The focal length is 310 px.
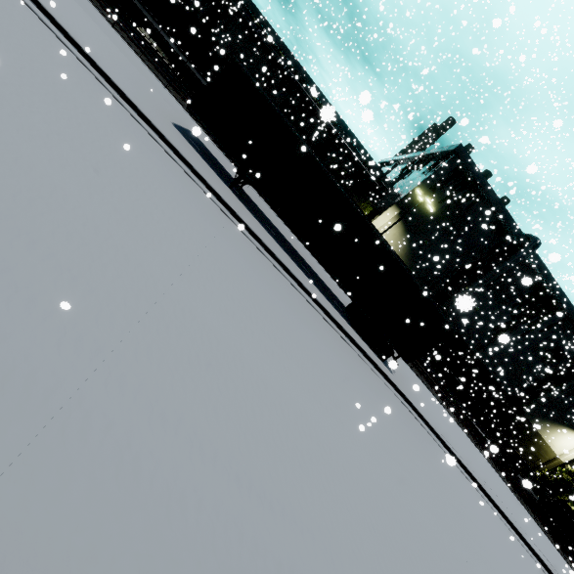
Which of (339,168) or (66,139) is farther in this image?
(339,168)

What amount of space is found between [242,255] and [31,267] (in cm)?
666

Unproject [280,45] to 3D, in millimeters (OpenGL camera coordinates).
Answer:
(-839, 28138, -35663)

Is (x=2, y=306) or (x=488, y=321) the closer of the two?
(x=2, y=306)

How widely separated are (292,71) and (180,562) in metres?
44.6

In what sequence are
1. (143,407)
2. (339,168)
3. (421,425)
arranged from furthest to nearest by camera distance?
(339,168), (421,425), (143,407)

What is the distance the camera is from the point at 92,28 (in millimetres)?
12532

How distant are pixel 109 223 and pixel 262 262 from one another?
633 centimetres

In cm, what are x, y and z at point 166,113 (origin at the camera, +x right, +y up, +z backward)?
(-525, 755, -1329)

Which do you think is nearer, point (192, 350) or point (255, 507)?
point (255, 507)

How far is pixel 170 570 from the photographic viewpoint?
2776mm

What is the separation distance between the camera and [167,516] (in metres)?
3.04

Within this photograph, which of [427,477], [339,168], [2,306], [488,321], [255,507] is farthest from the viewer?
[488,321]

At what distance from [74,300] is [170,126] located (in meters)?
11.1

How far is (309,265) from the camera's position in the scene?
17093 mm

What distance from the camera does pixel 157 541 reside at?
9.32ft

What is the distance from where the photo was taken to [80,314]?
3.67 m

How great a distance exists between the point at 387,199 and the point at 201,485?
38287 mm

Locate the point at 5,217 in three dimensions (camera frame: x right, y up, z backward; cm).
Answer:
(-340, 84, -366)

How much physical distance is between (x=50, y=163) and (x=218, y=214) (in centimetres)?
592

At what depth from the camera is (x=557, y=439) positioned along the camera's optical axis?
41.4 metres

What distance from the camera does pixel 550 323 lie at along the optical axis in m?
36.1

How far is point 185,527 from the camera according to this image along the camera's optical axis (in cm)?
311
